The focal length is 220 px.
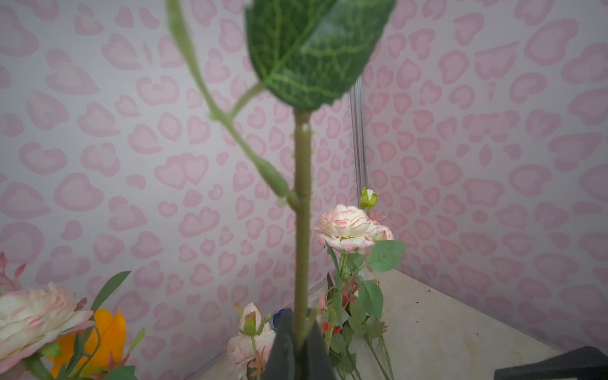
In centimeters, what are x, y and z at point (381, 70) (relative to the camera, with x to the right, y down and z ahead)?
(24.5, -35.8, 73.3)

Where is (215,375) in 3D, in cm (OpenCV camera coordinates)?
(-23.5, 46.2, 58.4)

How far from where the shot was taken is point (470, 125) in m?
0.598

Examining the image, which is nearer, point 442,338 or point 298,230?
point 298,230

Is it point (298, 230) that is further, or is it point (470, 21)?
point (470, 21)

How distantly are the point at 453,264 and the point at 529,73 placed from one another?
51.4cm

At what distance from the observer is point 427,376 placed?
516mm

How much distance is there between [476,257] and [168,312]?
2.833 ft

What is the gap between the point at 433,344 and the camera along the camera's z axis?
1.899ft

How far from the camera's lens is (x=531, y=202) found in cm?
55.0

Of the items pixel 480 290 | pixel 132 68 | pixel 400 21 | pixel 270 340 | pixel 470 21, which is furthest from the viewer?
pixel 480 290

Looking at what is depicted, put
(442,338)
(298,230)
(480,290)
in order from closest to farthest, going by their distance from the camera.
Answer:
1. (298,230)
2. (442,338)
3. (480,290)

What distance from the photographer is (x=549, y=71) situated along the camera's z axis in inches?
18.57

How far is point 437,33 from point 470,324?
72.0 cm

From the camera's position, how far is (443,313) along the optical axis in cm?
65.3

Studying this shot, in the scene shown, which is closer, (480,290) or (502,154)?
(502,154)

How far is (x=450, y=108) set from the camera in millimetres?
620

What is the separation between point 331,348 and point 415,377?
19.5cm

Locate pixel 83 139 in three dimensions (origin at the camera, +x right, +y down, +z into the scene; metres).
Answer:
(-0.431, -0.092, 0.426)

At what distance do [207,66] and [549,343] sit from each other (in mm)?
1083

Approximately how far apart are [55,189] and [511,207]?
3.305ft

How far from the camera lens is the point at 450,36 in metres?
0.576

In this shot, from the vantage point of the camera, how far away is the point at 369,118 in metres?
0.815
